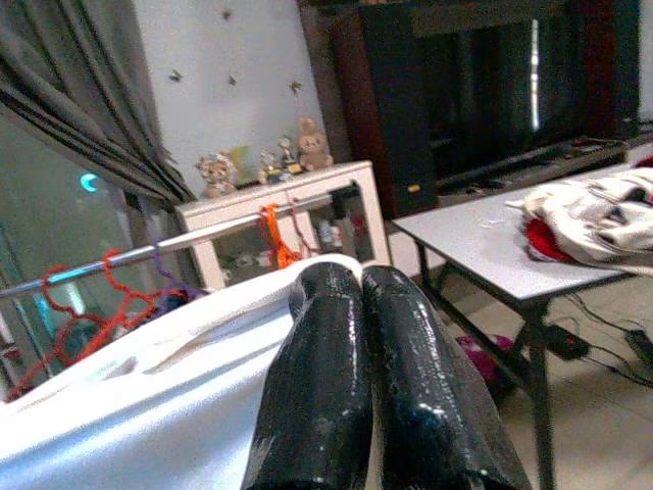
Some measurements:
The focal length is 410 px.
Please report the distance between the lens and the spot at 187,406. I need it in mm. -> Approx. 108 millimeters
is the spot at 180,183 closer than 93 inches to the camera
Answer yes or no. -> Yes
